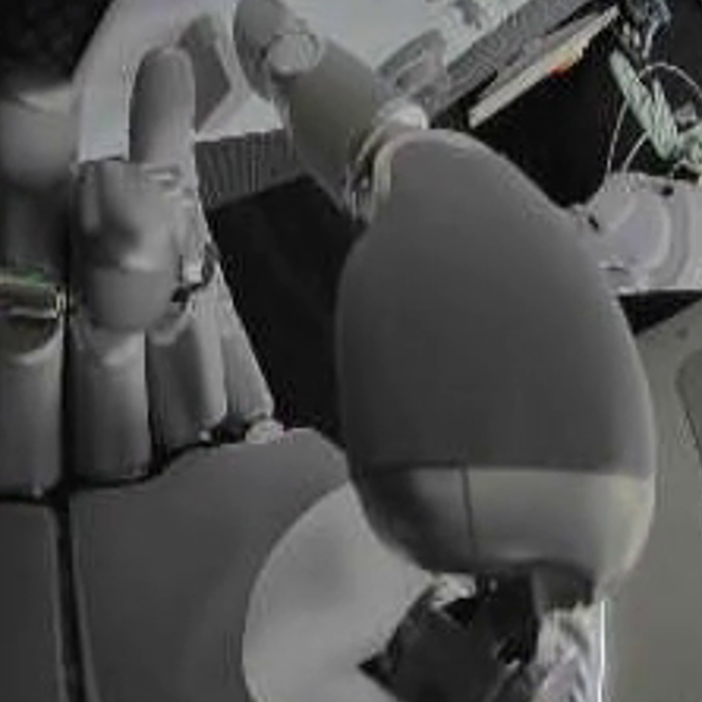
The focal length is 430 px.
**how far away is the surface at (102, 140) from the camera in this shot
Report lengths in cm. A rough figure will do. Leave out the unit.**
14

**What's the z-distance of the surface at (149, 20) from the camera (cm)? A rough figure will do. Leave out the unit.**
9

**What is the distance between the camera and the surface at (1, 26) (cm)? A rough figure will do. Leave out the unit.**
7

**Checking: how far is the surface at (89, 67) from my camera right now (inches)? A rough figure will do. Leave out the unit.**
4

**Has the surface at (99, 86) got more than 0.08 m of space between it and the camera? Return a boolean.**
true

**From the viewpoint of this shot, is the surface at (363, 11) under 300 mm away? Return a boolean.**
true

